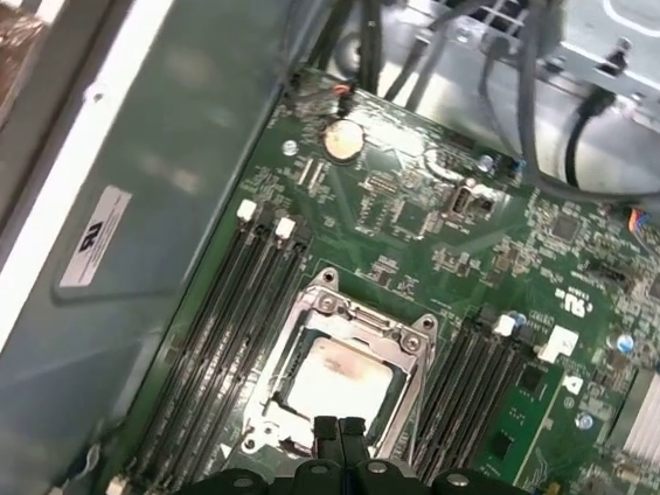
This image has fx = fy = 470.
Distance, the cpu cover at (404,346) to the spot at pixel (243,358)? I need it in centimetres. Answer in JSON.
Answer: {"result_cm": 8}
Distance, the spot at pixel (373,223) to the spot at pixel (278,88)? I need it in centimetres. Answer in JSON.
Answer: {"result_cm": 8}
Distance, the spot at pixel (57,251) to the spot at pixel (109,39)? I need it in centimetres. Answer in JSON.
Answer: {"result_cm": 4}
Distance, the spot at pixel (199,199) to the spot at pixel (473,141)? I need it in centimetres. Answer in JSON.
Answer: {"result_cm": 14}
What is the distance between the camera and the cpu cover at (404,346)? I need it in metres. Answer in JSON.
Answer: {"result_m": 0.23}
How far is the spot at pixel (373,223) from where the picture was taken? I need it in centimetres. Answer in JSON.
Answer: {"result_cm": 24}
